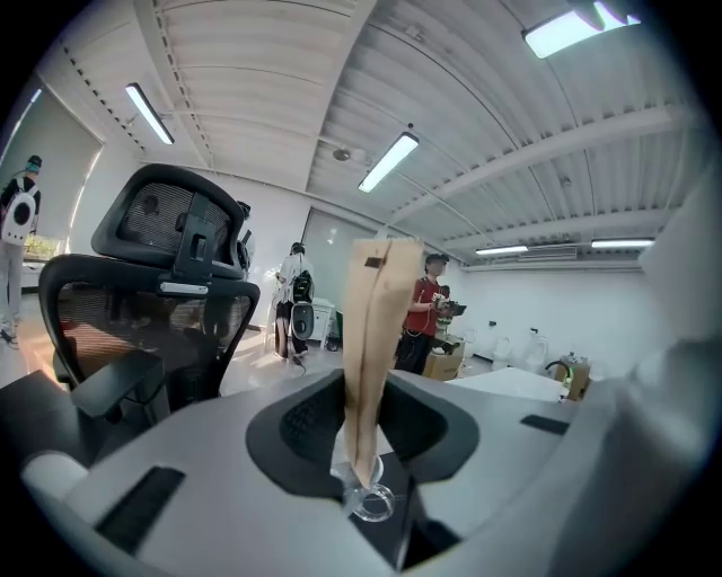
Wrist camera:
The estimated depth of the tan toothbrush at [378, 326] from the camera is 0.074 m.
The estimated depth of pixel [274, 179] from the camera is 2.761 m.
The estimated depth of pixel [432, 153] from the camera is 1.714 m.
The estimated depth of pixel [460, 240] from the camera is 3.741 m.
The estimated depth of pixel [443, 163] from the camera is 1.826 m.
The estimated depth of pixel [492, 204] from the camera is 2.248 m.
